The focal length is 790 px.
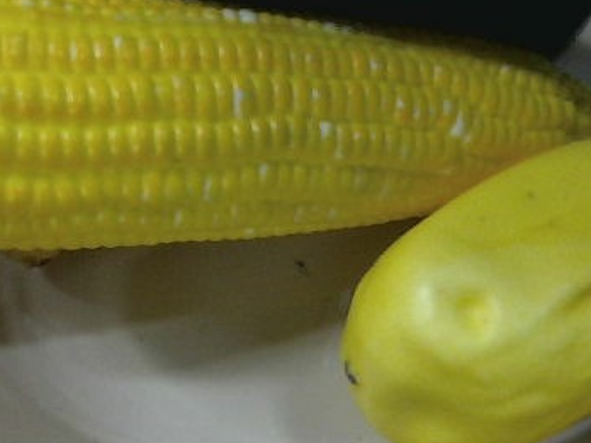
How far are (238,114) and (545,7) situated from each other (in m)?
0.08

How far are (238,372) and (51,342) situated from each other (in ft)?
0.16

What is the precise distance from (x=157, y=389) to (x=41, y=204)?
7.5 cm

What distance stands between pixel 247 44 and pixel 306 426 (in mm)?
98

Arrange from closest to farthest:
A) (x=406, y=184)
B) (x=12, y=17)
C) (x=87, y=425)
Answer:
(x=12, y=17)
(x=406, y=184)
(x=87, y=425)

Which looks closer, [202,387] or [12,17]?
[12,17]

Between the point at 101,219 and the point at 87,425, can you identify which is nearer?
the point at 101,219

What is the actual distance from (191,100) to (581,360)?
8.9 cm

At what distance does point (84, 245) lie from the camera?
0.16 meters

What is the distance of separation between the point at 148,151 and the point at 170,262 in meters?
0.07

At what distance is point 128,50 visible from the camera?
5.87 inches

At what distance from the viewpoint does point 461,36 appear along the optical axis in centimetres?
18.6

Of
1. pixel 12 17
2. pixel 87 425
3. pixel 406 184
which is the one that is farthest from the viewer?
pixel 87 425

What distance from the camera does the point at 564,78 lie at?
189 mm

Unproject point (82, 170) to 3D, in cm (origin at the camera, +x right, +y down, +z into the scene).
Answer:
(-3.9, -0.9, 14.6)

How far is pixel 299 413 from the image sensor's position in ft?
0.66

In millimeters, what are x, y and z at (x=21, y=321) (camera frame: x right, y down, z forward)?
(-70, 26, 201)

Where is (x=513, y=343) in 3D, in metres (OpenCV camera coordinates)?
(0.041, 0.023, 0.148)

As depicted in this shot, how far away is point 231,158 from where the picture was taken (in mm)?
154

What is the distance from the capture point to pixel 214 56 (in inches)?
6.08

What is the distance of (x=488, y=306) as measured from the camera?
5.93 inches

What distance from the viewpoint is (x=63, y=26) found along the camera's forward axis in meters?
0.15

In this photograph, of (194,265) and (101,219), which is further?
(194,265)
